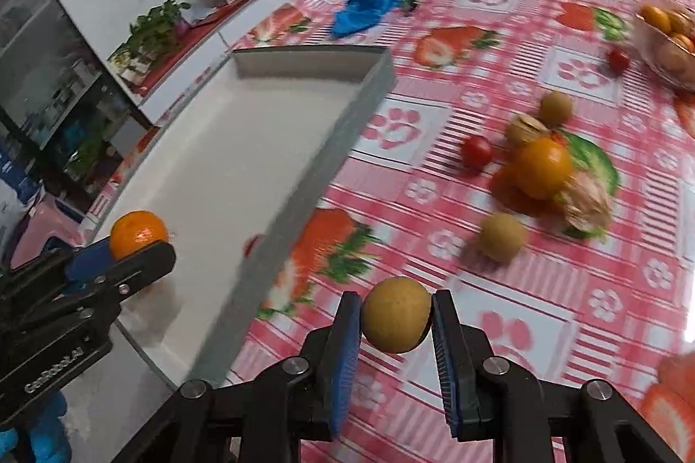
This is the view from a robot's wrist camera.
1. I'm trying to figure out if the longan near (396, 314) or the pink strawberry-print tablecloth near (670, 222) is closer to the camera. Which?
The longan
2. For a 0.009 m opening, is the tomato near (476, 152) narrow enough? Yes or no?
No
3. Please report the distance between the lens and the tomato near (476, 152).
0.205 m
